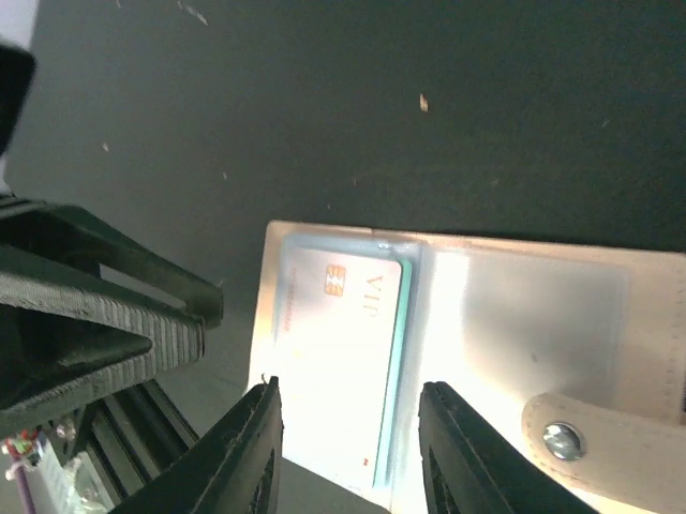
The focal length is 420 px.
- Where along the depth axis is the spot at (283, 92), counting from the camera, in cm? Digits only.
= 20.7
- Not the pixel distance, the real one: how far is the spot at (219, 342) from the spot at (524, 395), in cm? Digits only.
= 15.6
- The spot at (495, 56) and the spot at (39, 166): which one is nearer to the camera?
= spot at (495, 56)
